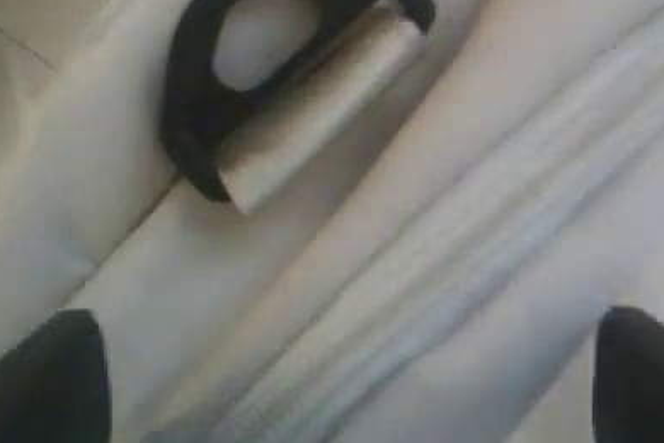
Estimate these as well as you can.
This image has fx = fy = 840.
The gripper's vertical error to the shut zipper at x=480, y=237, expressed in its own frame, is 21 millimeters up.
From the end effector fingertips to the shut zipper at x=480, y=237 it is 28 millimeters.
